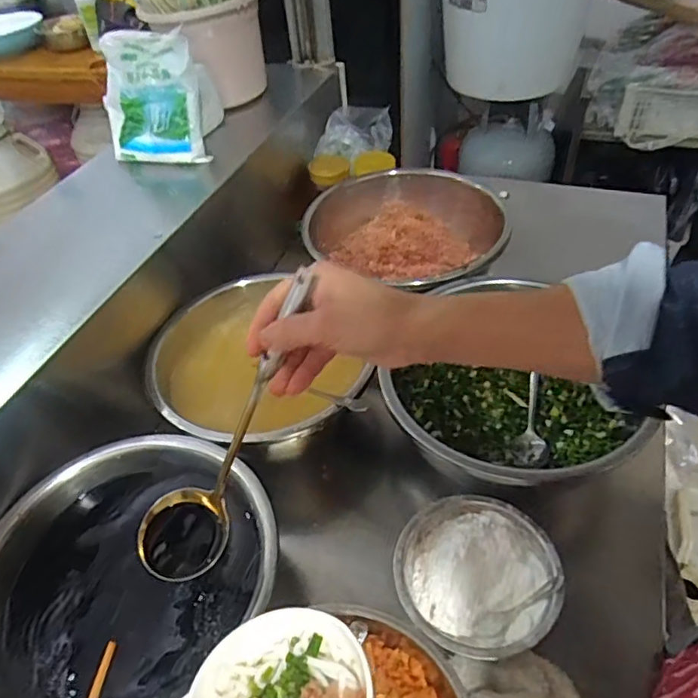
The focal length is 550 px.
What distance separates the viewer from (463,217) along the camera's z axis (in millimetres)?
924

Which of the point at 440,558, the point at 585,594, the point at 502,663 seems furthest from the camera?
the point at 585,594

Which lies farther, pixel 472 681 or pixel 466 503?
pixel 466 503

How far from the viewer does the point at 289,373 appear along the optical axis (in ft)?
1.271

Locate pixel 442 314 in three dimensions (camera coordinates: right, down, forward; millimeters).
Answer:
(58, -21, 347)

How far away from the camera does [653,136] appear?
153.0 centimetres

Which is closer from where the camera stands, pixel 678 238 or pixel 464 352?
pixel 464 352

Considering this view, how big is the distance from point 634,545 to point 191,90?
91.1cm

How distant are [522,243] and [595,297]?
0.763m

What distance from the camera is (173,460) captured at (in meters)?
0.563

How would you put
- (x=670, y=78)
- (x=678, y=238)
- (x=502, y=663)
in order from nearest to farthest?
(x=502, y=663), (x=670, y=78), (x=678, y=238)

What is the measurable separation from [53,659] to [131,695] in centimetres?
8.5

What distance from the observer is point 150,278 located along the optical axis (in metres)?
0.835

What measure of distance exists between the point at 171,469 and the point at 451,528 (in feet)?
0.957

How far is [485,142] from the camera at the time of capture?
1.806 metres

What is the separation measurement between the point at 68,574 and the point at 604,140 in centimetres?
172.0

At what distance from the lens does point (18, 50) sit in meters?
1.949

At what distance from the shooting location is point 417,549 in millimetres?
545

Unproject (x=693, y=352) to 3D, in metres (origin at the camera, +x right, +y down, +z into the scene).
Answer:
(0.211, 0.002, 0.338)

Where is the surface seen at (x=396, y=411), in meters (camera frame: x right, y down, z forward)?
(0.048, 0.063, 0.553)

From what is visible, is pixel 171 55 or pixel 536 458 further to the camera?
pixel 171 55

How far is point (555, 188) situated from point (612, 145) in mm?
800

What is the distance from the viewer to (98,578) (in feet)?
1.684
